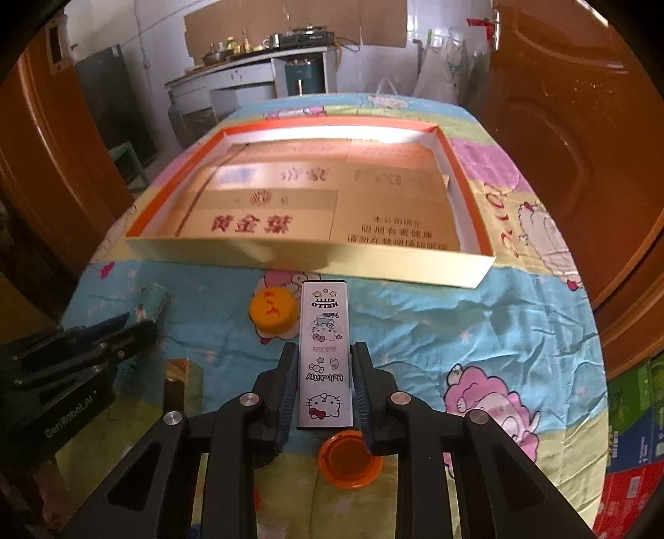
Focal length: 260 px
ok so pixel (357, 315) and pixel (131, 282), which one is further away from the camera in this shot
Use a full sentence.
Given pixel (357, 315) and pixel (131, 282), the farther one from the lens is pixel (131, 282).
Order pixel (351, 196) and pixel (532, 177) by distance to the camera: which is closest? Use a full sentence.
In this photo, of pixel (351, 196) and pixel (532, 177), the one closer to the camera is pixel (351, 196).
Determine whether pixel (240, 118) is positioned farther from the camera than pixel (450, 426).
yes
